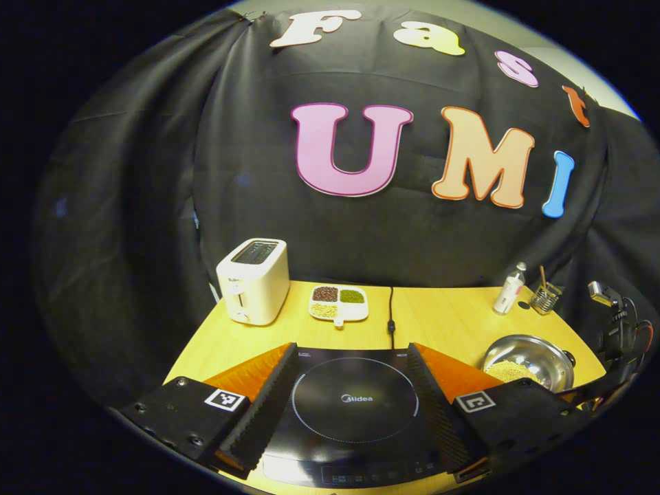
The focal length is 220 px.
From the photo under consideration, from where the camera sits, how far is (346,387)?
0.896 ft

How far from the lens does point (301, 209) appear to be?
0.588 metres

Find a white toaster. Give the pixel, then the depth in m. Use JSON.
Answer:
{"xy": [252, 280], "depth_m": 0.426}

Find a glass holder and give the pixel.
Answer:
(545,297)

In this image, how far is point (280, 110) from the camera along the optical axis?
1.556 feet

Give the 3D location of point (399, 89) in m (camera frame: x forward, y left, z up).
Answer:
(0.409, -0.161, 0.470)

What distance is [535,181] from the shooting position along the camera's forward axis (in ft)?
1.448

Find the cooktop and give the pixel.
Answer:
(354, 405)

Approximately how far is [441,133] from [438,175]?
0.445ft

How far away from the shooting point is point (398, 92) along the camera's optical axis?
413 mm

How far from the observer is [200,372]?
0.302m

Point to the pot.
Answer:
(530, 361)

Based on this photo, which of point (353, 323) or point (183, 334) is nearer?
point (353, 323)

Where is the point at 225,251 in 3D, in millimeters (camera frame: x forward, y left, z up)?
(669, 345, -12)

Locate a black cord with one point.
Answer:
(391, 310)

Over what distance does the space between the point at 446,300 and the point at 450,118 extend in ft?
1.924

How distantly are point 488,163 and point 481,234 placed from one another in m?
0.248

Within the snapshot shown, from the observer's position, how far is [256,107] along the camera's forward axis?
0.473m

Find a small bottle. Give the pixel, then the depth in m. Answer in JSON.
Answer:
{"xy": [509, 287], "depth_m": 0.442}

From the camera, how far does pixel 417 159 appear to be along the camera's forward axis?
0.489 metres

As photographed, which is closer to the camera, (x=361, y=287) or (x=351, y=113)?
(x=351, y=113)

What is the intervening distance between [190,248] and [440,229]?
0.812 metres

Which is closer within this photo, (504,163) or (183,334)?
(504,163)
